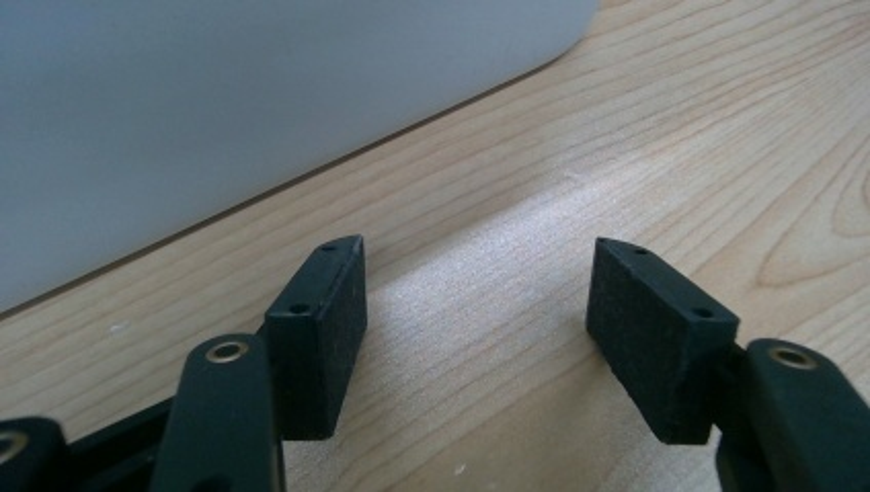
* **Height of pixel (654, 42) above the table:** 0.0 centimeters
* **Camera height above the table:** 10.2 centimeters
